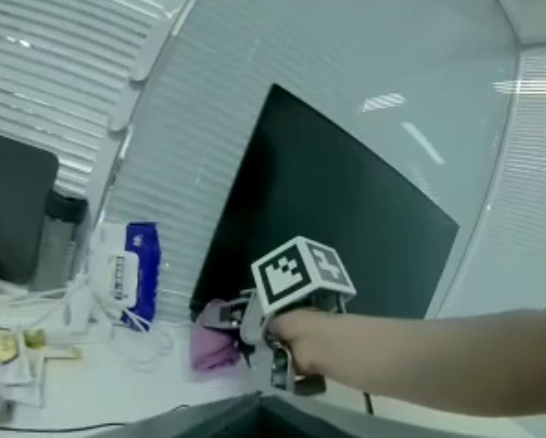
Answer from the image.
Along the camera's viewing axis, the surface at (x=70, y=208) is 369 millimetres out.
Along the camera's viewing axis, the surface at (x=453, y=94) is 856 millimetres out.
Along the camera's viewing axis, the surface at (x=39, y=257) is 366 millimetres out.
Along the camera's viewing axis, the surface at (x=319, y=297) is 275 millimetres out.
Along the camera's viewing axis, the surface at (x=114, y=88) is 426 millimetres out.
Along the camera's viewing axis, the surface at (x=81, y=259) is 429 millimetres out.
